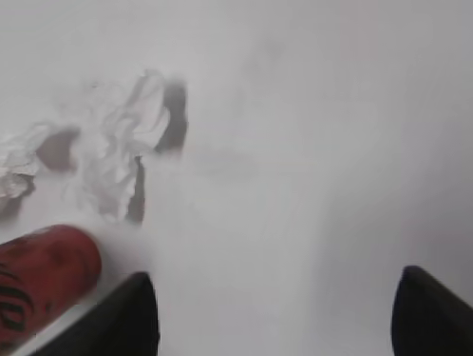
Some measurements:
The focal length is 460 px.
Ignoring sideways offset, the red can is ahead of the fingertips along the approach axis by 11.7 centimetres.
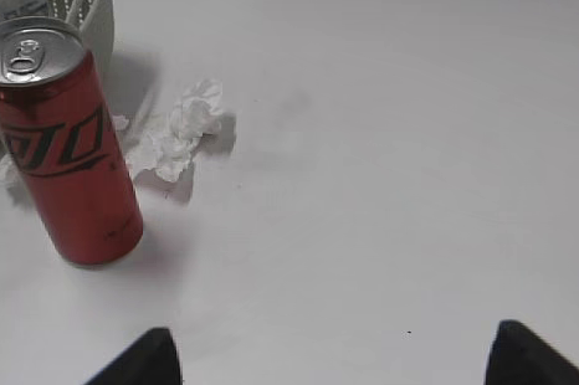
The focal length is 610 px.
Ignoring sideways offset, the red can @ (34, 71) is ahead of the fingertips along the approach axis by 19.4 centimetres.
